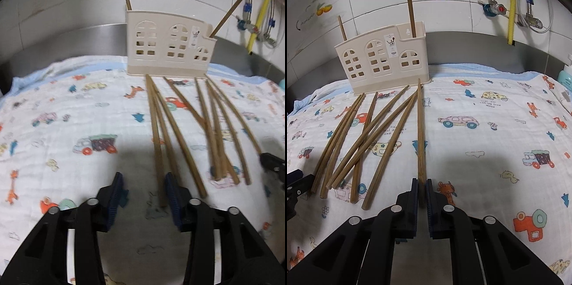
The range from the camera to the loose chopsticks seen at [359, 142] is 162 millimetres.
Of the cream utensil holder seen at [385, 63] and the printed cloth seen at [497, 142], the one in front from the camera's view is the printed cloth.
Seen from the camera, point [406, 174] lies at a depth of 136 millimetres.
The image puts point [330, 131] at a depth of 203 millimetres.
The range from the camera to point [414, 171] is 138 millimetres.
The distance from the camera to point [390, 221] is 64 millimetres.
